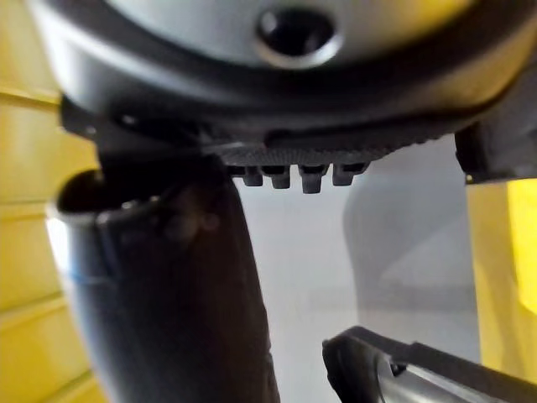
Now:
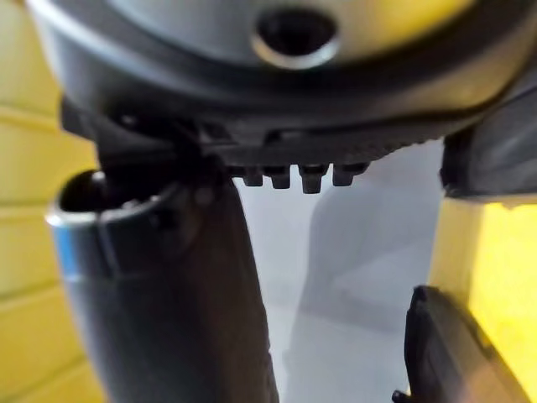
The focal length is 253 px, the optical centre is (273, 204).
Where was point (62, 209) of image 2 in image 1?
on the gripper
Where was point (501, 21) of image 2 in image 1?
on the gripper
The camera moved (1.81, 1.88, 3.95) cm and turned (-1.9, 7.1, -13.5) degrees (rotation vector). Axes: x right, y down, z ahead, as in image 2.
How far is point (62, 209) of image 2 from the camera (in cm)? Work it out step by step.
In image 1: it moves with the camera, so can't triangulate
Depth ≈ 5.2 cm
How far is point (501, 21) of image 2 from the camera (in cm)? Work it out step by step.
In image 1: it moves with the camera, so can't triangulate
Depth ≈ 4.9 cm
